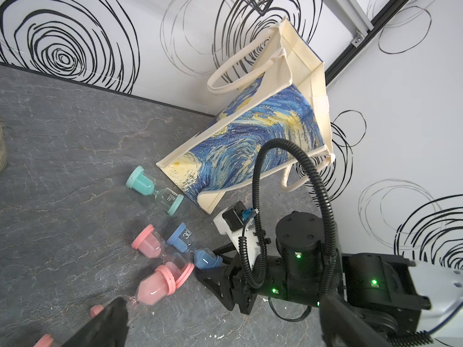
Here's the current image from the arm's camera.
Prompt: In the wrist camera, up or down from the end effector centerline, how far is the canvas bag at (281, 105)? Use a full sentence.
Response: From the hand camera's perspective, the canvas bag at (281, 105) is offset from the gripper centerline by 49 mm up.

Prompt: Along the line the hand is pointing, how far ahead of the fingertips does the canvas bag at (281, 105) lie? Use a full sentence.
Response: In the pointing direction, the distance still to close between the jaws and the canvas bag at (281, 105) is 269 mm.

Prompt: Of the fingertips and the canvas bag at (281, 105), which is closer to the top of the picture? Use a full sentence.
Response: The canvas bag at (281, 105) is closer to the top edge than the fingertips.

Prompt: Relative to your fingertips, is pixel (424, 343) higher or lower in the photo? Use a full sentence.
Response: In the photo, pixel (424, 343) appears lower than the fingertips.

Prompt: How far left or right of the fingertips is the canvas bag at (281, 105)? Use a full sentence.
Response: Compared with the fingertips, the canvas bag at (281, 105) sits off to the side by 89 mm right.

